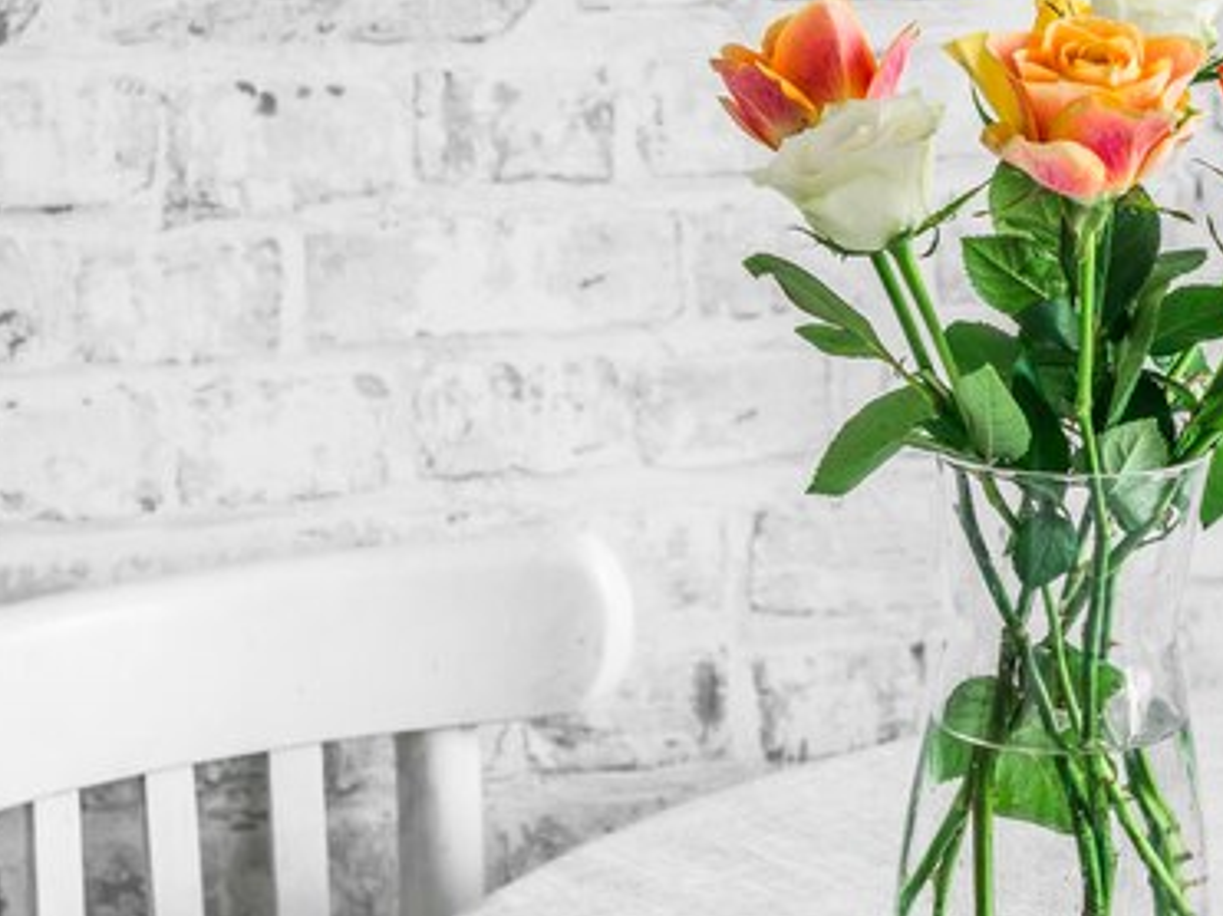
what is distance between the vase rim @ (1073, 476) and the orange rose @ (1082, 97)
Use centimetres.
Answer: 13.6 centimetres
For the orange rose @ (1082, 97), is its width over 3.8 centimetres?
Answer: yes
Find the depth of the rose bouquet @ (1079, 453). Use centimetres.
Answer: 147.5 centimetres
